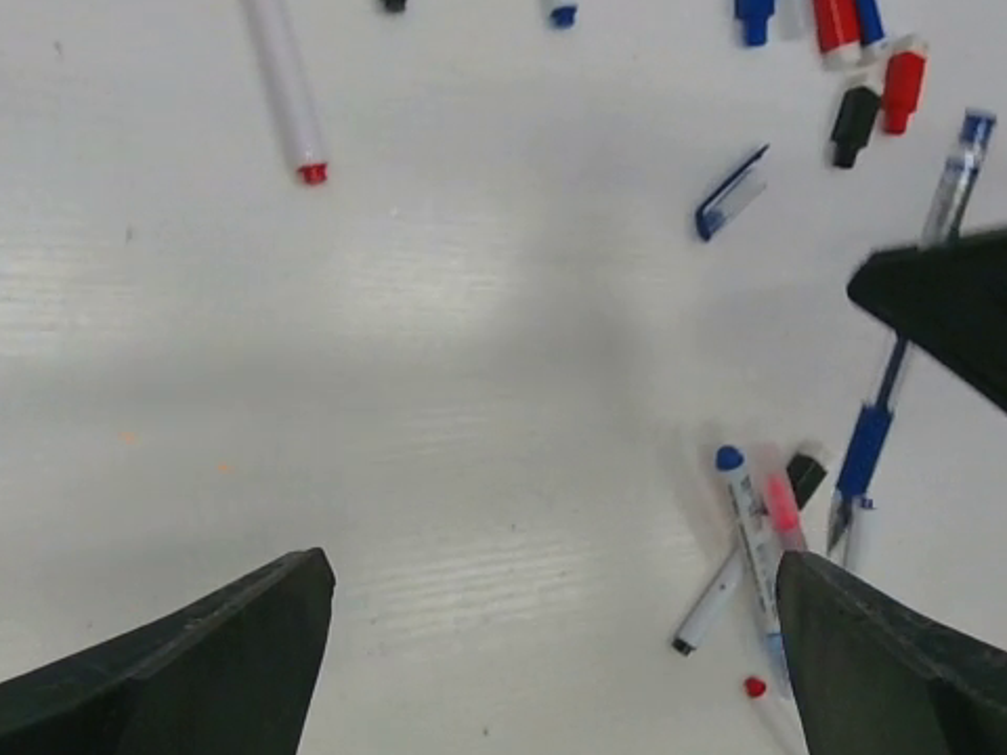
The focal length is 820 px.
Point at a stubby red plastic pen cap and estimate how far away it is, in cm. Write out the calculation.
Pixel: (907, 61)
Edges: (895, 135), (911, 36)
Apparent span = √((911 - 895)² + (135 - 36)²) = 100 px
True span ≈ 4.5 cm
Distance from the camera = focal length · true span / apparent span = 820 · 4.5 / 100 = 36.9 cm
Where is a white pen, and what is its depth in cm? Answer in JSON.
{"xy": [269, 15], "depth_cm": 24.9}
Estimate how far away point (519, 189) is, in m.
0.295
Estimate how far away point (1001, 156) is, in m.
0.409
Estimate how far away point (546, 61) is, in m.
0.293
